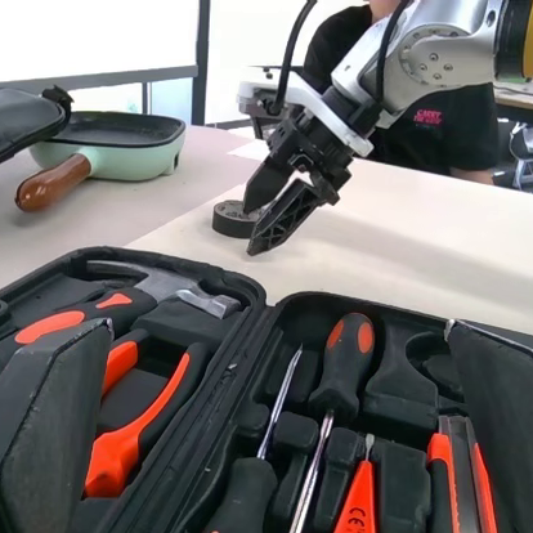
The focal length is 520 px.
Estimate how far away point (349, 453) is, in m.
0.212
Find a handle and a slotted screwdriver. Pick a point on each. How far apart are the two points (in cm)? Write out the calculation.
Handle: pixel (48, 187), depth ~ 46.0 cm
Slotted screwdriver: pixel (350, 344), depth ~ 27.6 cm
Difference in the image plane ~ 26.6 cm
Depth difference = 46.0 - 27.6 = 18.4 cm
Straight-line distance = sqrt(difference in the image plane**2 + depth difference**2) = sqrt(26.6**2 + 18.4**2) = 32.3 cm
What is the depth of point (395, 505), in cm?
19.3
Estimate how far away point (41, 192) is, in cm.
45.0
